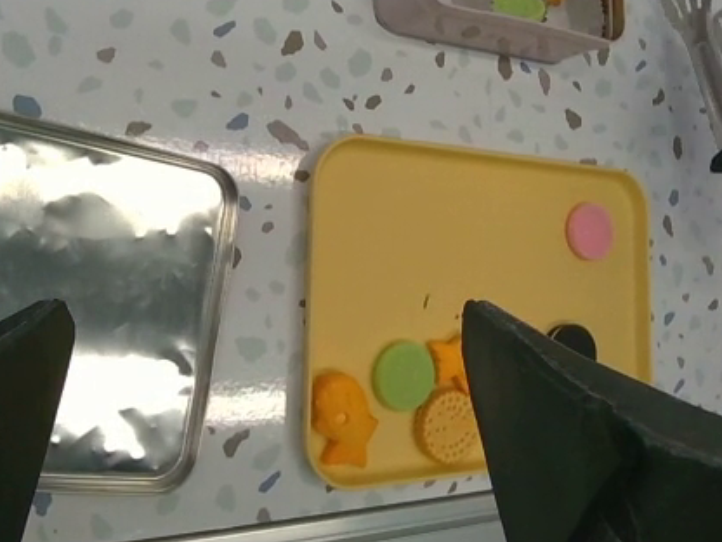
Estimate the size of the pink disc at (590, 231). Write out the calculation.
Real size: about 4.3 cm
Endpoints: (590, 204), (590, 259)
Apparent size = 259 - 204 = 55 px
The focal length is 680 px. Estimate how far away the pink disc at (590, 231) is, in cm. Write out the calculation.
Distance = focal length * real size / apparent size = 680 * 4.3 / 55 = 53.2 cm
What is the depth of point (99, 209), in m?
0.370
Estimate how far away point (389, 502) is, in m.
0.436
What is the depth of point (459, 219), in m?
0.476
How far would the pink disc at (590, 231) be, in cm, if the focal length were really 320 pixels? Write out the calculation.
Distance = focal length * real size / apparent size = 320 * 4.3 / 55 = 25.0 cm
